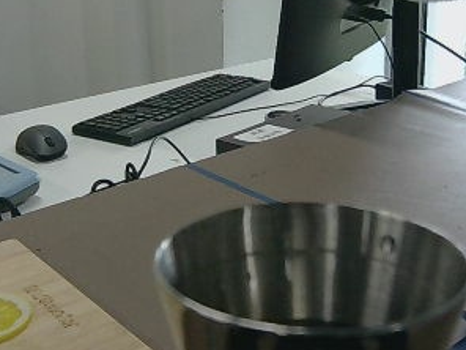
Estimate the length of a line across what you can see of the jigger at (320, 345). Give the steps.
Actual size ≈ 5.5 cm
Edges: (178, 345), (446, 345)
Apparent size = 446 − 178 = 268 px
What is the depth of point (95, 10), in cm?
286.4
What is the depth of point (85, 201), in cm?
72.1
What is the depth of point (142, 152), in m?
1.18
